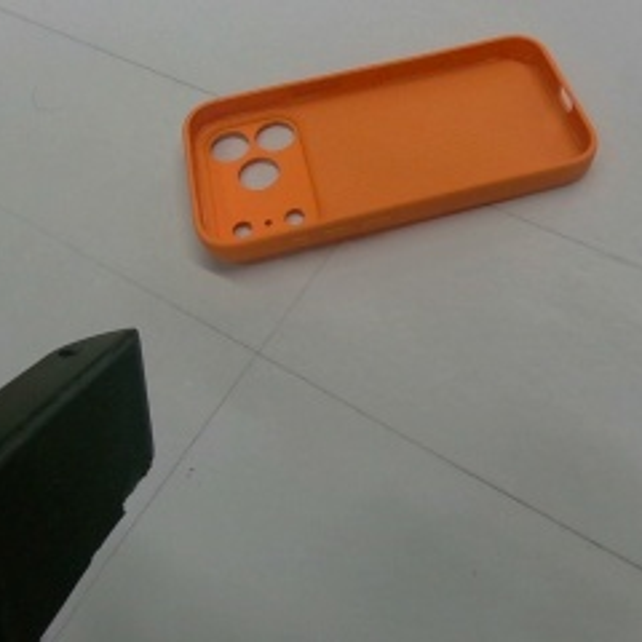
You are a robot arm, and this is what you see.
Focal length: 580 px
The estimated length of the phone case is 159 mm.
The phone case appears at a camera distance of 238 mm.
